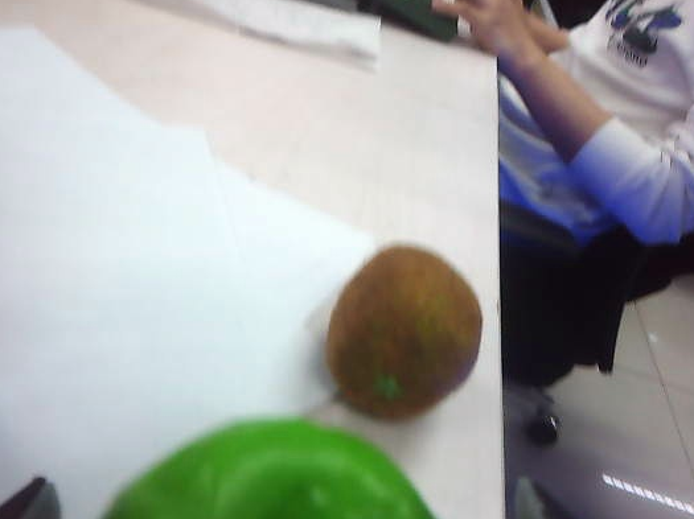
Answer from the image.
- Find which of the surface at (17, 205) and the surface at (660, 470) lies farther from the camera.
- The surface at (660, 470)
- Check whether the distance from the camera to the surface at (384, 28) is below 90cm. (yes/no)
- Yes
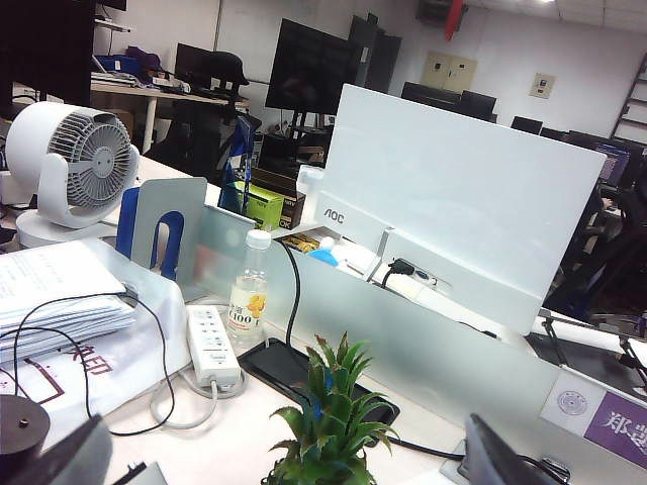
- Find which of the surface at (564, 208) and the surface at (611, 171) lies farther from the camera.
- The surface at (611, 171)
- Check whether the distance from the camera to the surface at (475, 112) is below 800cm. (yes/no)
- Yes
